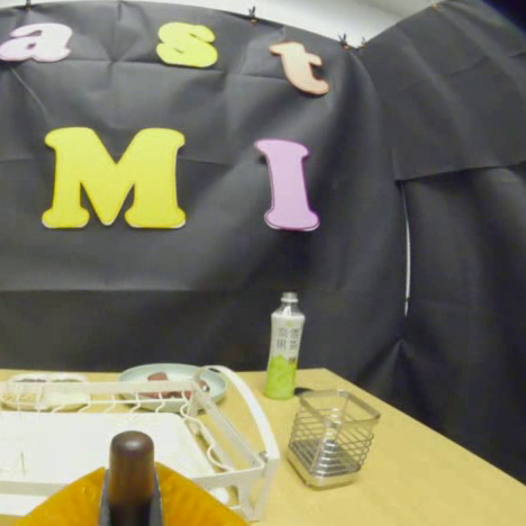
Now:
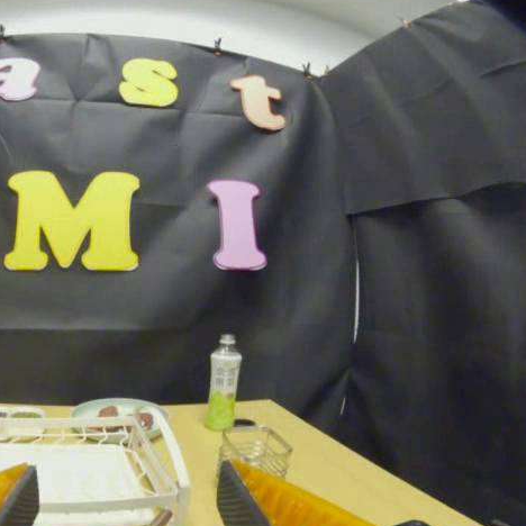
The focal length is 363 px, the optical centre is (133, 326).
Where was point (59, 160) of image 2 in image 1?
[98, 117]
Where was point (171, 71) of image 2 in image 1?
[208, 35]
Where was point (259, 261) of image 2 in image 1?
[311, 222]
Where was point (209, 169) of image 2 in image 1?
[255, 128]
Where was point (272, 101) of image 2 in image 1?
[313, 67]
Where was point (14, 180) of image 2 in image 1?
[50, 137]
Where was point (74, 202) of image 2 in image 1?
[116, 158]
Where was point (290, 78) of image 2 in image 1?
[328, 47]
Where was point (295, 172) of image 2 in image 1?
[341, 136]
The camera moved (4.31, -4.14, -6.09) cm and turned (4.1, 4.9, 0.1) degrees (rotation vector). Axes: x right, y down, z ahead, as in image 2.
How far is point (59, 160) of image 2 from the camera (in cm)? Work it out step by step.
Same point in image 1: (98, 117)
Lens distortion: too large to triangulate
Estimated depth ≈ 85.0 cm
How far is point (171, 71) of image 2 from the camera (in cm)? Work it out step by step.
Same point in image 1: (208, 35)
Lens distortion: too large to triangulate
Estimated depth ≈ 86.8 cm
